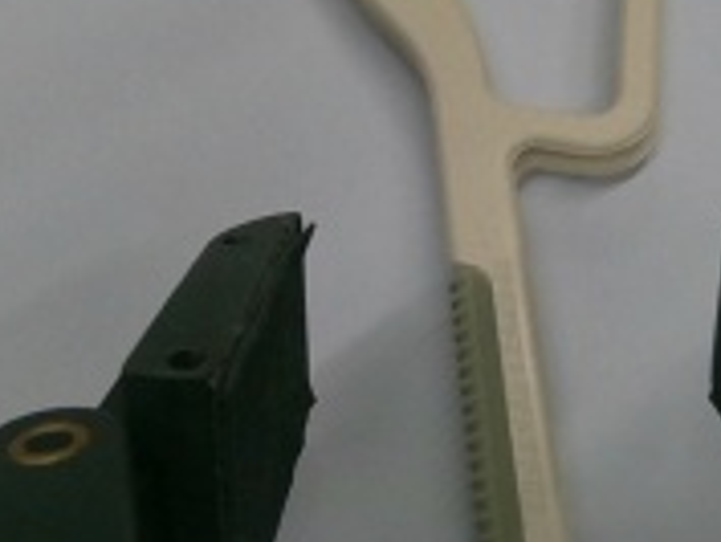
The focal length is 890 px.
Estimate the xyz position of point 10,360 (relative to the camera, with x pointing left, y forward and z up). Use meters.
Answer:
(0.051, 0.134, -0.013)

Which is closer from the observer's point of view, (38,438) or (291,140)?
(38,438)

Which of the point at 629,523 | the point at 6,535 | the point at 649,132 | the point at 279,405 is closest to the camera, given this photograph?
the point at 6,535

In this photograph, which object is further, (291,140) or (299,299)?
(291,140)

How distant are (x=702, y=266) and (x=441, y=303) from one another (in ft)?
0.137

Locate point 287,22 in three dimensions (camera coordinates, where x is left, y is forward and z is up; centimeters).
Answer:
(1.3, 15.8, 4.5)

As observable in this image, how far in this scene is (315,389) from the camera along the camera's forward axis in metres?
0.130

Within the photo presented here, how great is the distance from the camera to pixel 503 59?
0.153 m

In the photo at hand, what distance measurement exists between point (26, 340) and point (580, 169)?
0.295ft

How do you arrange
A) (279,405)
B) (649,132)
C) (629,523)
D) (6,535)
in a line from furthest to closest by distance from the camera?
(649,132) → (629,523) → (279,405) → (6,535)

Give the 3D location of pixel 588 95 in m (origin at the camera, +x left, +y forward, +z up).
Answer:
(-0.040, 0.149, 0.030)

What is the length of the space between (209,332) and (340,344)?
0.189 feet

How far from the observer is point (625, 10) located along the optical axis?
0.502 feet

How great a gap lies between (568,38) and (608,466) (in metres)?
0.076

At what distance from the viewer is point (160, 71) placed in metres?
0.155

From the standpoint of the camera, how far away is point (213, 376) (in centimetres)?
7.0

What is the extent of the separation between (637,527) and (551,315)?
0.033 m

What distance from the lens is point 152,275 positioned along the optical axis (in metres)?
0.139

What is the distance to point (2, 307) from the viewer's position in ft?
0.451

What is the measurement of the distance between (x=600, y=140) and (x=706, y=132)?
2.0 centimetres

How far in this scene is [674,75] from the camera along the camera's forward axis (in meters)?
0.151

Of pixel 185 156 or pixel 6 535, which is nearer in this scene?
pixel 6 535

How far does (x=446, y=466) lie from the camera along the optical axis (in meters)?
0.125
